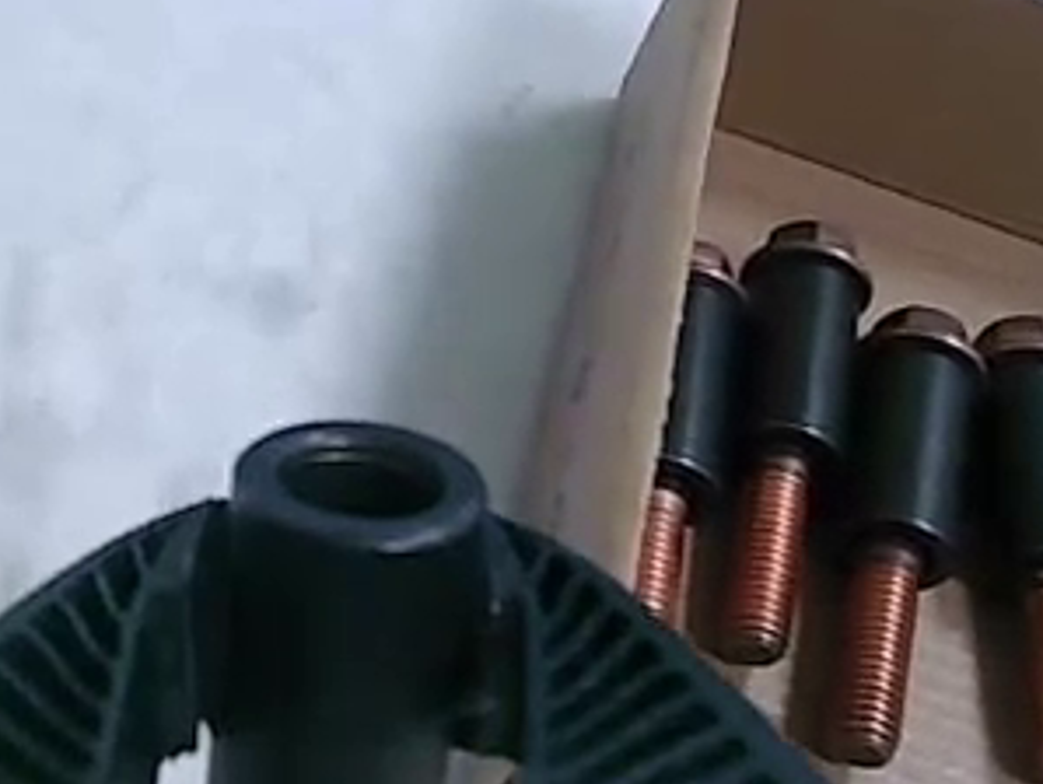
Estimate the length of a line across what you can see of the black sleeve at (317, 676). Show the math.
Real size ≈ 2.2 cm
Edge pixels: (209, 653), (473, 709)
Size in pixels = √((473 - 209)² + (709 - 653)²) = 270 px
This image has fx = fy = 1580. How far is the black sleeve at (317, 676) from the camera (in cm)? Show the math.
Distance from the camera = focal length · real size / size in pixels = 1580 · 2.2 / 270 = 12.9 cm
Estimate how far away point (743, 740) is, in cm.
10.0
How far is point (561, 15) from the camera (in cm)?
29.9
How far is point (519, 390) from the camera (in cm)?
24.1
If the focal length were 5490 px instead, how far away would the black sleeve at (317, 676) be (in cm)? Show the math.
Distance from the camera = focal length · real size / size in pixels = 5490 · 2.2 / 270 = 44.7 cm
